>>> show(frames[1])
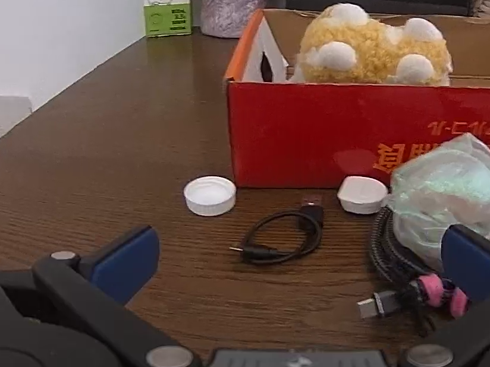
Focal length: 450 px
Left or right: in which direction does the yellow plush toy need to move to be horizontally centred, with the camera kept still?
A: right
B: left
B: left
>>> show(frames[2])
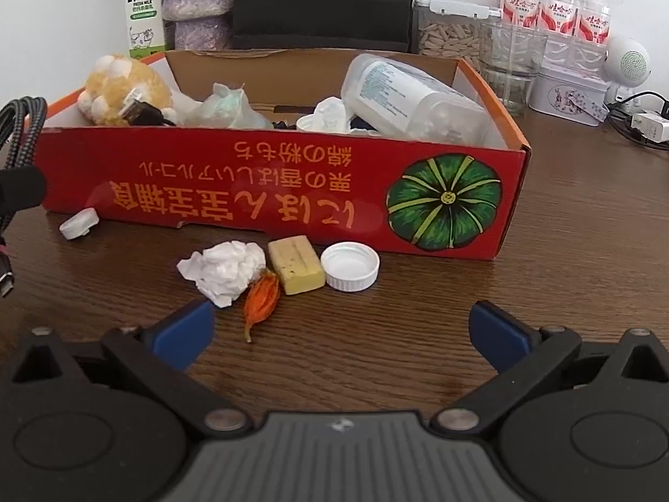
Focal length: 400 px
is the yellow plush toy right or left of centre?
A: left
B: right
A: left
